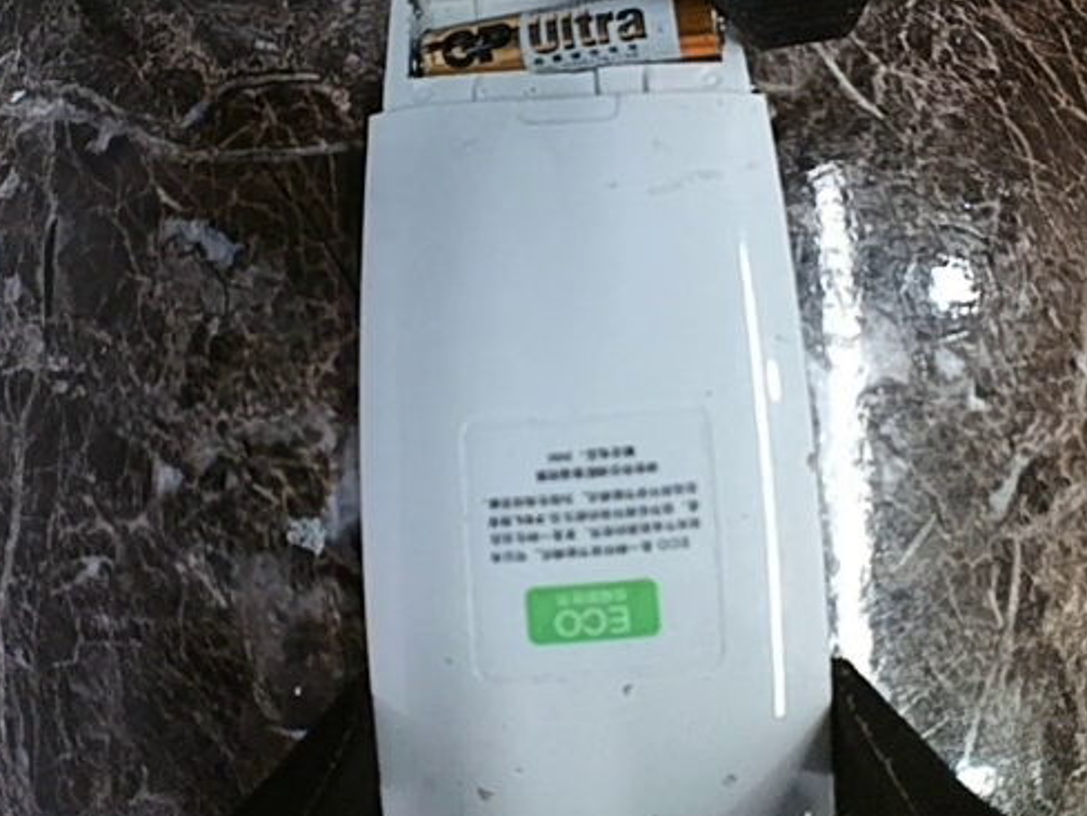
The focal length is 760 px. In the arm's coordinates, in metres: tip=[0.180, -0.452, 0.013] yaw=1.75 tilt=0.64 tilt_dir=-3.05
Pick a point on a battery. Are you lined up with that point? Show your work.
Battery: pixel (656, 25)
Spot straight below the gripper: (608, 705)
Offset right in the image ~ 0.008 m
Offset up in the image ~ 0.092 m
Image right, in the arm's axes = (cos(yaw), sin(yaw)) = (cos(1.75), sin(1.75)) = (-0.178, 0.984)
Image up, in the arm's axes = (-sin(yaw), cos(yaw)) = (-0.984, -0.178)
Move = offset right * image right + offset up * image up = 0.008 * (-0.178, 0.984) + 0.092 * (-0.984, -0.178) = (-0.092, -0.009) m
Target = tip + move = (0.180, -0.452) + (-0.092, -0.009) = (0.088, -0.461) m
Distance to move = sqrt((-0.092)**2 + (-0.009)**2) = 0.092 m
Lined up (within 0.02 m)? 0.092 >= 0.02, so no
